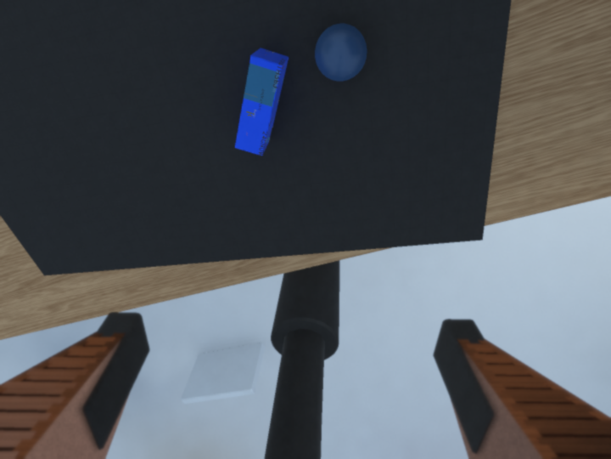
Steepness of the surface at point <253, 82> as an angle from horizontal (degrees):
0°
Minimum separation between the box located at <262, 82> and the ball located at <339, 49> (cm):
2.3 centimeters
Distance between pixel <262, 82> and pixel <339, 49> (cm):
6.2 centimeters
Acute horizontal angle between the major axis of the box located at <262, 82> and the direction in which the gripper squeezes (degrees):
77°
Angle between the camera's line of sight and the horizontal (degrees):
56°
